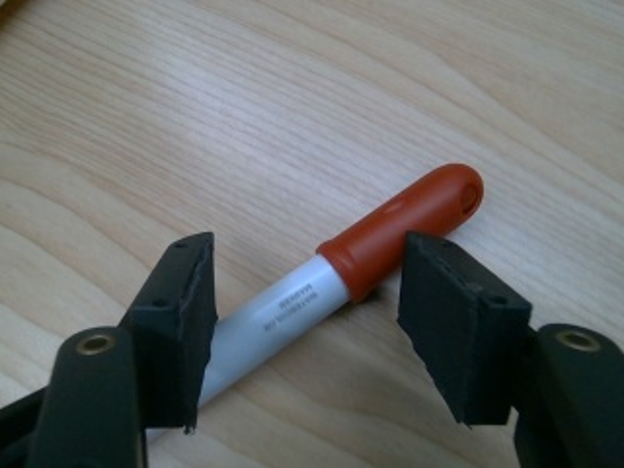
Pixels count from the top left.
point [260, 375] distance to camera (millimetres) ... 111
the red marker @ [348, 268] depth value (millimetres) ... 92
point [143, 80] observed depth (millimetres) ... 140
camera depth of point [506, 205] (millimetres) ... 128
Euclidean the red marker @ [348, 268]–point [260, 375] (millimetres) ... 41
nearest to cam (point [231, 293]|point [336, 252]) ... point [336, 252]
range point [511, 78] to point [353, 112] (millimetres) ... 52
